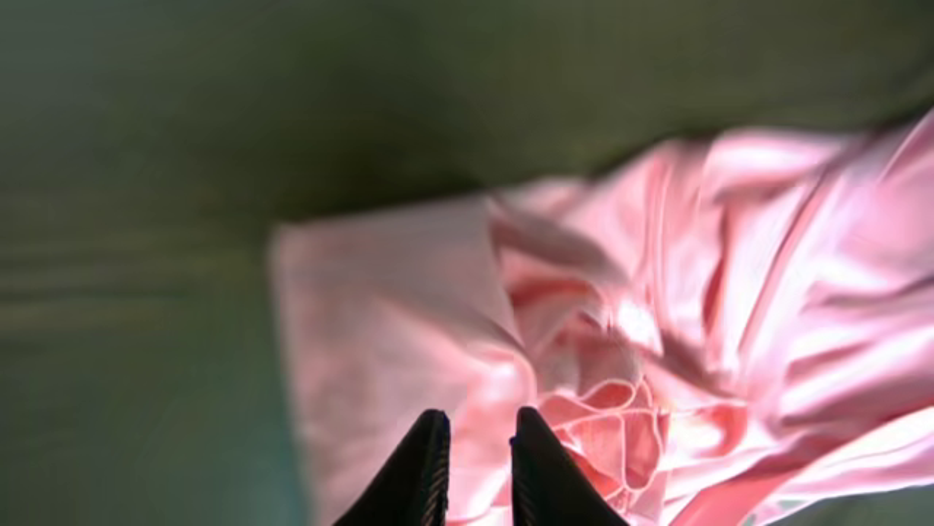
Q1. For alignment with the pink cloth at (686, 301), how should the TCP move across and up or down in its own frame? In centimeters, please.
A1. right by 10, then down by 4

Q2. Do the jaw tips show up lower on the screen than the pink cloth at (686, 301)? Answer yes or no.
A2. yes

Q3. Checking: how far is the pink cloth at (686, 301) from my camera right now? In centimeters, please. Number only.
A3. 22

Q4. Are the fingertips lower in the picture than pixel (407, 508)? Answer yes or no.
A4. no

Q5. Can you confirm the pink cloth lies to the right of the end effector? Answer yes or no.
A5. yes

